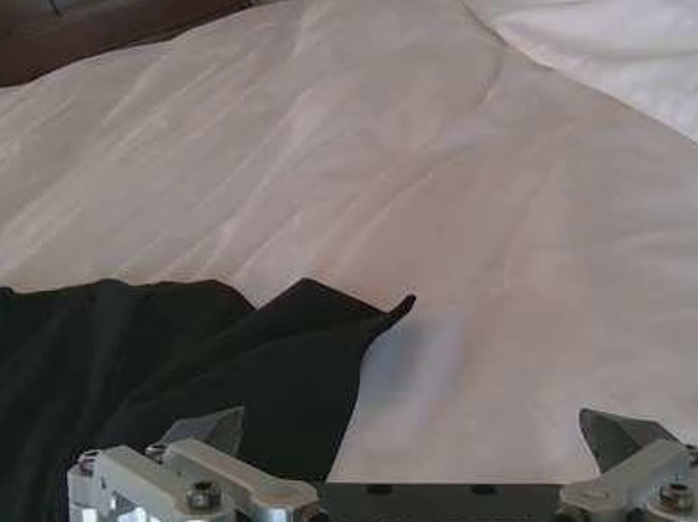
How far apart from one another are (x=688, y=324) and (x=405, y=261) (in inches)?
6.03

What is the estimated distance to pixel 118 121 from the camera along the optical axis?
3.019 ft

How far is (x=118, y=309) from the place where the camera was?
0.443 metres

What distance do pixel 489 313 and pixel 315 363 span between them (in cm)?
8.6

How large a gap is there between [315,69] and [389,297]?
0.489 meters

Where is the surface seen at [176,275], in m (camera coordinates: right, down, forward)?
(-0.119, 0.010, 0.496)

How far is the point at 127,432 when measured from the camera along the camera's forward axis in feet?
1.086

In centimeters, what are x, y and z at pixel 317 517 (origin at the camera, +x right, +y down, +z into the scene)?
(-0.5, 4.4, 12.0)

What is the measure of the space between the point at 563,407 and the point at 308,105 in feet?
1.613

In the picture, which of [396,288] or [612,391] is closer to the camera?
[612,391]

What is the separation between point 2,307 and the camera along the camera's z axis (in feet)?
1.655

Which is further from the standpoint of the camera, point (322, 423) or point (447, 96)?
point (447, 96)

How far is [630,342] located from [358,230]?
0.628ft

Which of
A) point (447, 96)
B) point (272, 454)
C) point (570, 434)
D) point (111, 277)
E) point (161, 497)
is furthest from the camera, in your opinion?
point (447, 96)

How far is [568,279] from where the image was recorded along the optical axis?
1.110 feet

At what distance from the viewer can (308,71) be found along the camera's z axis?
798mm

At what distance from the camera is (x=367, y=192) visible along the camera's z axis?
485 millimetres

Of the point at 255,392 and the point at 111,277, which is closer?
the point at 255,392

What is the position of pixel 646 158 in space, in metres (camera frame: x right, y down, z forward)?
(0.178, -0.062, 0.416)

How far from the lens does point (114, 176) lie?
0.708 m

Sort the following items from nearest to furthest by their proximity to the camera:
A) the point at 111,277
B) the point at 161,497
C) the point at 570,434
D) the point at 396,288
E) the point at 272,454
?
the point at 161,497 → the point at 570,434 → the point at 272,454 → the point at 396,288 → the point at 111,277

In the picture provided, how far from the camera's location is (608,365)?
28.4 centimetres

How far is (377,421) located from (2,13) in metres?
3.101
